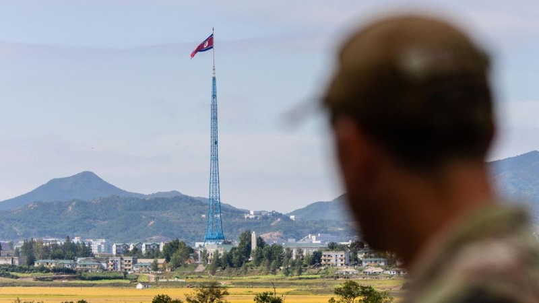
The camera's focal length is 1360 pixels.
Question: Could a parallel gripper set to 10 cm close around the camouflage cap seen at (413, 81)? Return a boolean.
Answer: false

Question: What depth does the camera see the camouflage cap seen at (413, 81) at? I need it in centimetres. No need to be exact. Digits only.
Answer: 174

